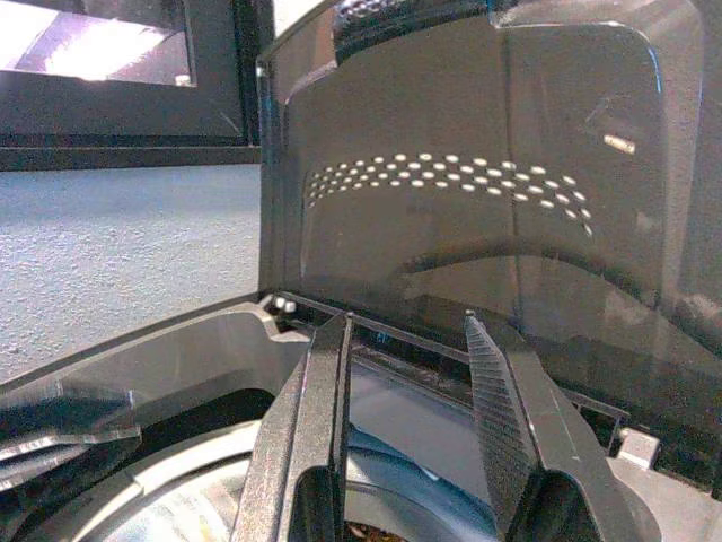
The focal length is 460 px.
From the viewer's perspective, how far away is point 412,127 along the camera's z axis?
33.5 centimetres

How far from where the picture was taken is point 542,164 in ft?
0.879

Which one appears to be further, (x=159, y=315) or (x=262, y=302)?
(x=159, y=315)

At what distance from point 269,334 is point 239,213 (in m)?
0.245

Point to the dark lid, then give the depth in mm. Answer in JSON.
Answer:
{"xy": [474, 169], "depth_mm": 304}

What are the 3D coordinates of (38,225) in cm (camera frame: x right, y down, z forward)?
(-34.4, -4.1, 47.9)

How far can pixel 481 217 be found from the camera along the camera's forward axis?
307mm

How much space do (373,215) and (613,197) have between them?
190mm

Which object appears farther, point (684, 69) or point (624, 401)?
point (624, 401)

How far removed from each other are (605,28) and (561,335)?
17.0cm

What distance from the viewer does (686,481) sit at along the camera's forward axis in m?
0.213

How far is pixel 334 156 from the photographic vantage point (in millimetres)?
407

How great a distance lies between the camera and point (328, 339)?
90mm

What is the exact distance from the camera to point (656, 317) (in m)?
0.232

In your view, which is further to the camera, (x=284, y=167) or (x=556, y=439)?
(x=284, y=167)

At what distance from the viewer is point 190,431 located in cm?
45.9

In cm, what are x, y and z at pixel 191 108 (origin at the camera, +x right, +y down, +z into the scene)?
(-22.4, -20.3, 59.1)

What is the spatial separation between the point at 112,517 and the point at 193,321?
182mm
